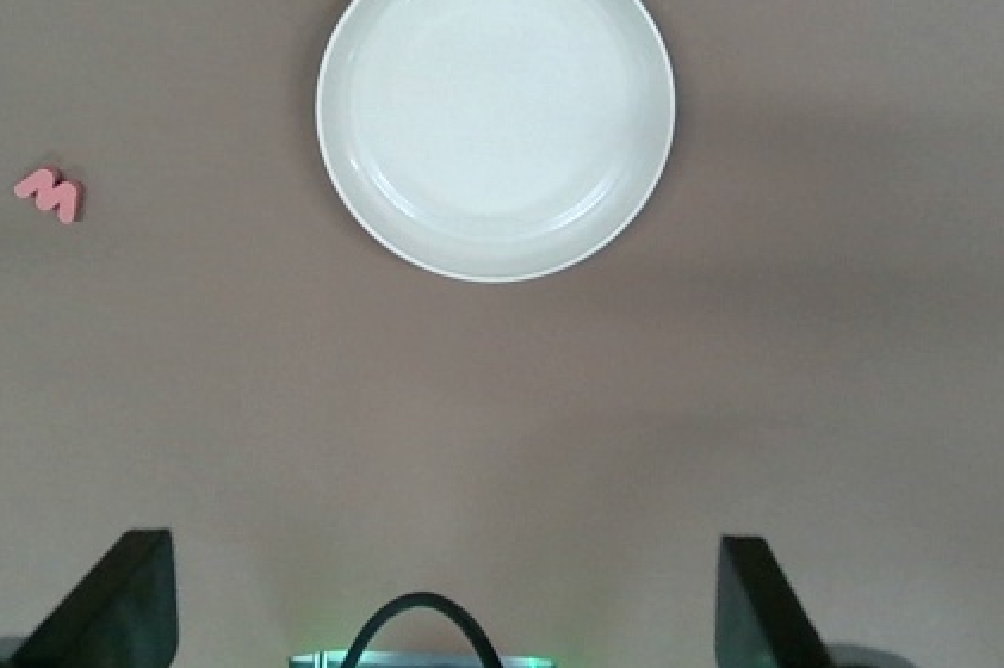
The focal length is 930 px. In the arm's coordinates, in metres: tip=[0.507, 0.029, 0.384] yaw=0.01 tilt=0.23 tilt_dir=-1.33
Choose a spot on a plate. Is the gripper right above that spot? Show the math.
Plate: pixel (497, 84)
Going straight down, the gripper lands at: (453, 101)
Offset right in the picture ≈ 0.025 m
Offset up in the picture ≈ 0.010 m
Picture right, in the arm's axes = (cos(yaw), sin(yaw)) = (cos(0.01), sin(0.01)) = (1.000, 0.010)
Picture up, in the arm's axes = (-sin(yaw), cos(yaw)) = (-0.010, 1.000)
Move = offset right × picture right + offset up × picture up = 0.025 × (1.000, 0.010) + 0.010 × (-0.010, 1.000) = (0.025, 0.010) m
New position = tip + move = (0.507, 0.029) + (0.025, 0.010) = (0.532, 0.039) m
Distance to move = √(0.025² + 0.010²) = 0.027 m
Lined up (within 0.02 m)? 0.027 ≥ 0.02, so no
